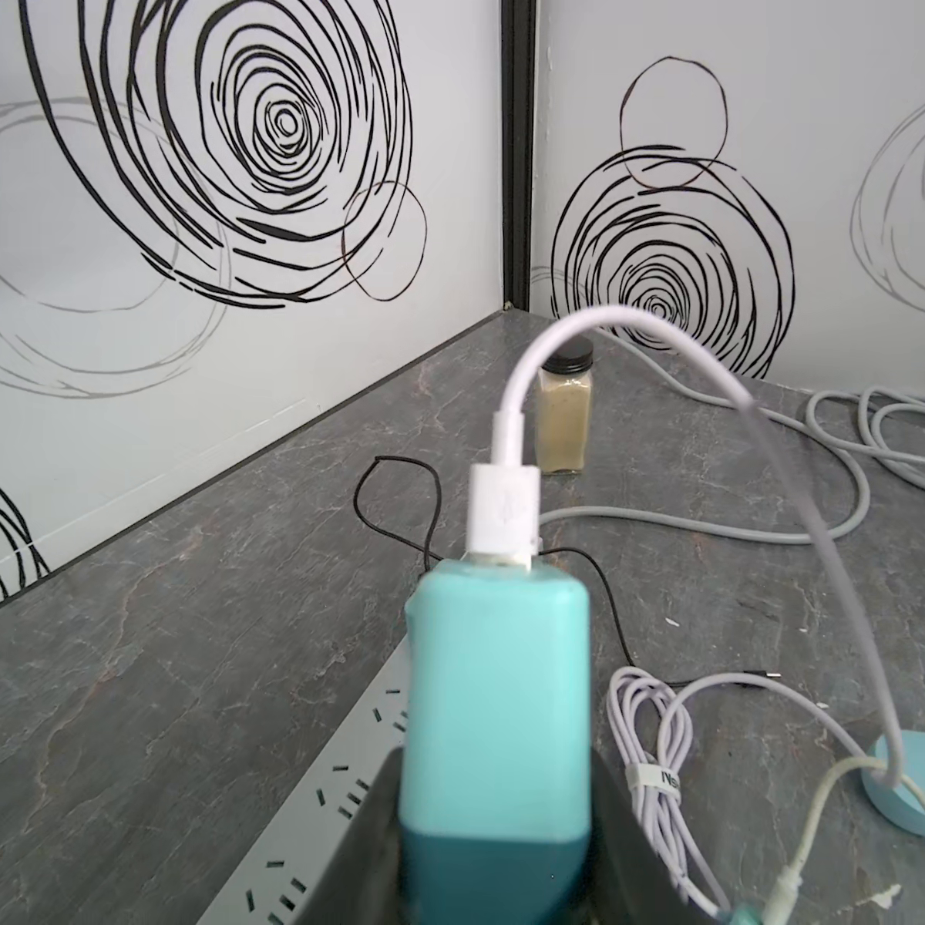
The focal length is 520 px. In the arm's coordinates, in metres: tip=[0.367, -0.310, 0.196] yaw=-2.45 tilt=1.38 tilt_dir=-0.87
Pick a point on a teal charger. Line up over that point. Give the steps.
Teal charger: pixel (497, 788)
Where the gripper would land: (491, 761)
Offset right in the image ≈ 0.001 m
Offset up in the image ≈ -0.014 m
Image right, in the arm's axes = (cos(yaw), sin(yaw)) = (cos(-2.45), sin(-2.45)) = (-0.770, -0.638)
Image up, in the arm's axes = (-sin(yaw), cos(yaw)) = (0.638, -0.770)
Move = offset right * image right + offset up * image up = 0.001 * (-0.770, -0.638) + (-0.014) * (0.638, -0.770) = (-0.010, 0.010) m
New position = tip + move = (0.367, -0.310) + (-0.010, 0.010) = (0.357, -0.300) m
Distance to move = sqrt((-0.010)^2 + 0.010^2) = 0.014 m
Lined up already (within 0.02 m)? 0.014 < 0.02, so yes
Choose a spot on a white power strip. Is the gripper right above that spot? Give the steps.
White power strip: pixel (271, 884)
Where the gripper would land: (491, 761)
Offset right in the image ≈ -0.096 m
Offset up in the image ≈ 0.027 m, ignoring height (the point only appears below the landing spot because of the viewpoint)
Image right, in the arm's axes = (cos(yaw), sin(yaw)) = (cos(-2.45), sin(-2.45)) = (-0.770, -0.638)
Image up, in the arm's axes = (-sin(yaw), cos(yaw)) = (0.638, -0.770)
Move = offset right * image right + offset up * image up = -0.096 * (-0.770, -0.638) + 0.027 * (0.638, -0.770) = (0.091, 0.040) m
New position = tip + move = (0.367, -0.310) + (0.091, 0.040) = (0.458, -0.270) m
Distance to move = sqrt(0.091^2 + 0.040^2) = 0.099 m
Lined up (within 0.02 m)? 0.099 >= 0.02, so no
